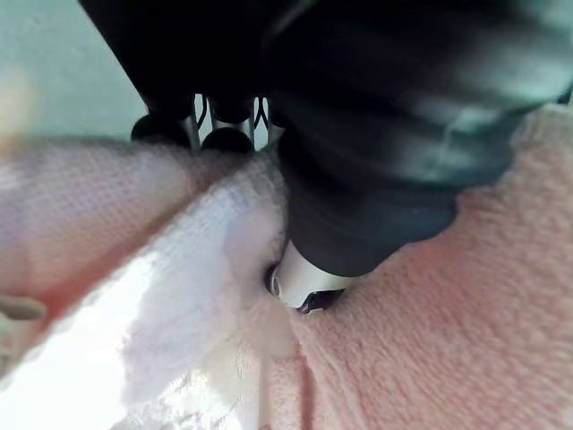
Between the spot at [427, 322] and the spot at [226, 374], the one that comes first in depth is the spot at [427, 322].
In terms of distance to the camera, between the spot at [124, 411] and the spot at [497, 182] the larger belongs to the spot at [124, 411].
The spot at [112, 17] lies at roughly 3 inches from the camera.
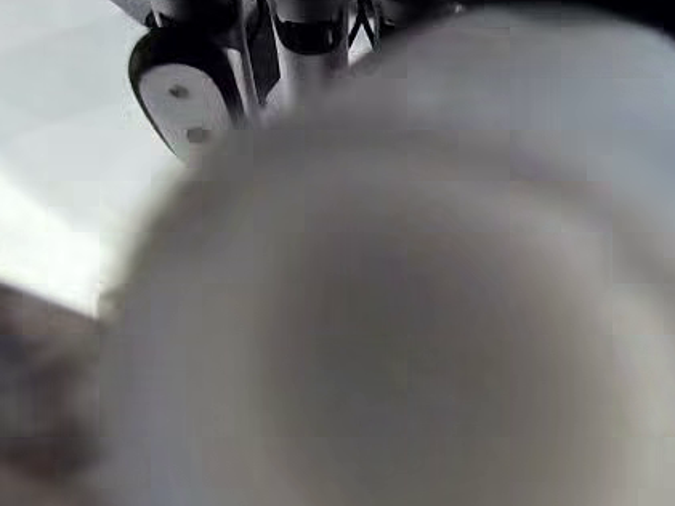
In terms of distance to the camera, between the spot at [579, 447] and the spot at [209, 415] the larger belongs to the spot at [209, 415].
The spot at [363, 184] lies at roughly 3 inches from the camera.
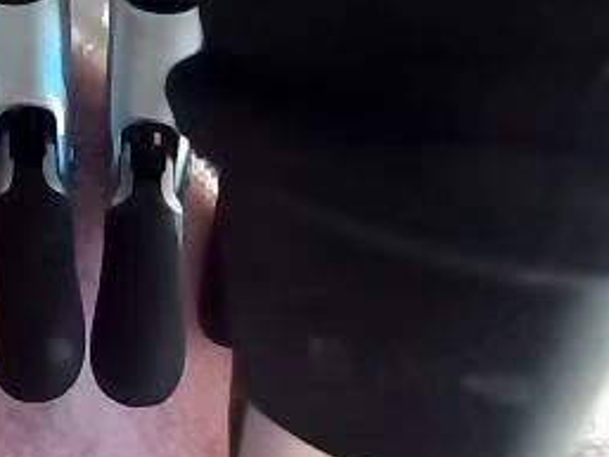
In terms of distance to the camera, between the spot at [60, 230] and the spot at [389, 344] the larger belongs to the spot at [60, 230].
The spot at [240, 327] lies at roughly 3 inches from the camera.
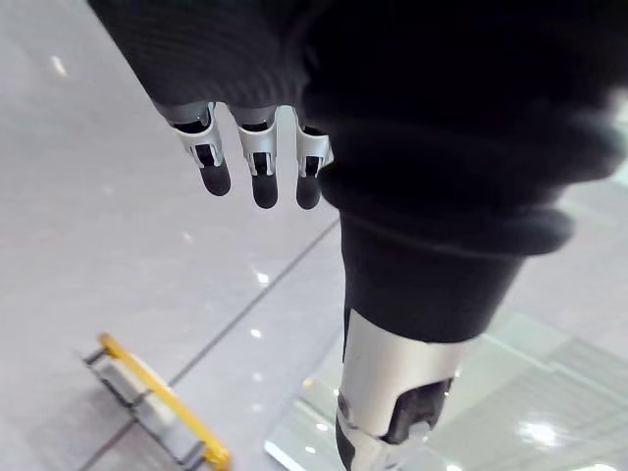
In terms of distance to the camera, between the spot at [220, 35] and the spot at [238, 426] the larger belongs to the spot at [238, 426].
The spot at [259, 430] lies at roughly 19 inches from the camera.
